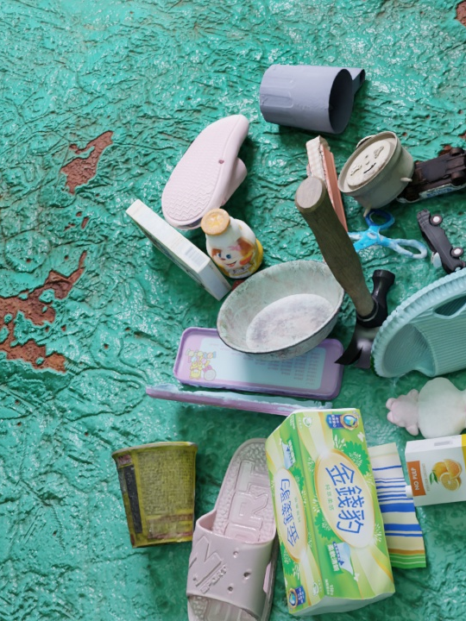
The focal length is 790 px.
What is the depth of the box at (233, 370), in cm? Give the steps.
Edge pixels: (146, 388), (332, 404)
Physical size ≈ 21.9 cm
Size in the image = √((332 − 146)² + (404 − 388)²) = 187 px
Depth = focal length × physical size / size in the image = 790 × 21.9 / 187 = 92.5 cm
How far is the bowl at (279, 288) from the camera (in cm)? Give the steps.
Edge pixels: (219, 308), (339, 308)
Physical size ≈ 14.0 cm
Size in the image = 339 − 219 = 120 px
Depth = focal length × physical size / size in the image = 790 × 14.0 / 120 = 92.2 cm
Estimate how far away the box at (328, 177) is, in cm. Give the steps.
Edge pixels: (323, 137), (342, 227)
Physical size ≈ 11.4 cm
Size in the image = √((342 − 323)² + (227 − 137)²) = 92 px
Depth = focal length × physical size / size in the image = 790 × 11.4 / 92 = 97.9 cm
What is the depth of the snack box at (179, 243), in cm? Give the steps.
Edge pixels: (129, 207), (229, 292)
Physical size ≈ 16.9 cm
Size in the image = √((229 − 129)² + (292 − 207)²) = 131 px
Depth = focal length × physical size / size in the image = 790 × 16.9 / 131 = 101.9 cm
